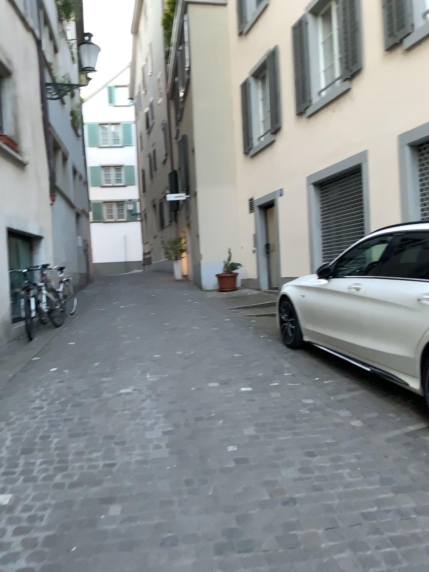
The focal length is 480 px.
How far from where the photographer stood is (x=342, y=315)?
4.42 metres

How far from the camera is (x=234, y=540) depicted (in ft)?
7.13

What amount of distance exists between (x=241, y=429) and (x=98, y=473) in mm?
1067

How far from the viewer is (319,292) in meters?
4.85

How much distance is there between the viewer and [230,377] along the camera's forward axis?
463 centimetres

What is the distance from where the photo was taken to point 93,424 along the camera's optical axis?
351cm

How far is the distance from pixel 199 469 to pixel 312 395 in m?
1.53

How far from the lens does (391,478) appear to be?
2666mm

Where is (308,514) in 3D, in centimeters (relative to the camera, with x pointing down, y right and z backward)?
(116, 47, -236)

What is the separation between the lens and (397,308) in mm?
3623

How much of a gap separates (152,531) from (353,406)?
2.06 metres

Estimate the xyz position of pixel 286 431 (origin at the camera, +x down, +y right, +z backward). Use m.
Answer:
(1.06, 0.51, -3.34)

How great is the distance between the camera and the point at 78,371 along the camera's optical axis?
494cm

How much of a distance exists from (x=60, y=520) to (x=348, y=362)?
2.97m

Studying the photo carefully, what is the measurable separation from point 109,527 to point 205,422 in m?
1.33

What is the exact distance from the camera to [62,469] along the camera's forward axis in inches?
112

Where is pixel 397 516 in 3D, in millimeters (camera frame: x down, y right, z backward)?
(1156, 901, -2324)
